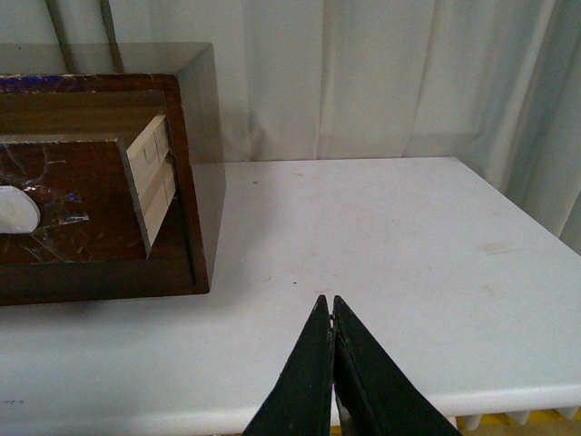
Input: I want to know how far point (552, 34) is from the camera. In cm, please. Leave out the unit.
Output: 56.0
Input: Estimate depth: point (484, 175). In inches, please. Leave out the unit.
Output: 27.1
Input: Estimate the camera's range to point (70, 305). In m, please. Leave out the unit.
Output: 0.360
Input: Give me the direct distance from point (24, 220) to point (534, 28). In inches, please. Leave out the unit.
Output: 27.5
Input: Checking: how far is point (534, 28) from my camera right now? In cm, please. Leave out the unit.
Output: 55.2
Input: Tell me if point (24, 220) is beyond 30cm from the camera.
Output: No.
